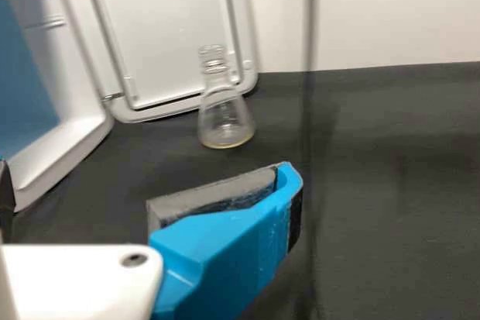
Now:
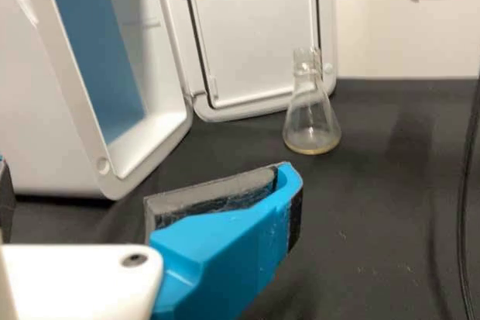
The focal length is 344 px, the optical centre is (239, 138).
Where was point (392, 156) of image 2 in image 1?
[300, 145]
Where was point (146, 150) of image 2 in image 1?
[55, 158]
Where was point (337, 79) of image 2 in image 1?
[259, 74]
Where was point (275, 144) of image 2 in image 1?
[194, 142]
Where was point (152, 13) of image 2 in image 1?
[55, 11]
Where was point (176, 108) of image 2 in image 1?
[92, 112]
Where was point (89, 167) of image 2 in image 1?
out of view
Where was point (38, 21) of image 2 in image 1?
out of view
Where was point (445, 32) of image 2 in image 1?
[352, 26]
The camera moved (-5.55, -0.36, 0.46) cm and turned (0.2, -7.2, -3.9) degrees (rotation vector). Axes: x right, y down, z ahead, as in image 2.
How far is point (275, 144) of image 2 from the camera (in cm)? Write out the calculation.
Match in image 1: (194, 142)
Lens distortion: small
With the camera's turn undone = (194, 142) rotated by (-0.2, 7.2, 3.9) degrees = (237, 142)
Disparity in x = 237 - 275 = -38 px
Pixels from centre = 237 - 239 = -2 px
Depth = (focal length × move right - pixels from centre × move ahead) / disparity = (344 × (-5.55) - (-2) × 0.46) / (-38) = (-1909.2 - (-0.92)) / (-38) = -1908.28 / (-38) = 50.2 cm
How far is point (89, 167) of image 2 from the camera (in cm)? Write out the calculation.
Match in image 1: out of view, so can't triangulate
Estimated depth ≈ 38.7 cm
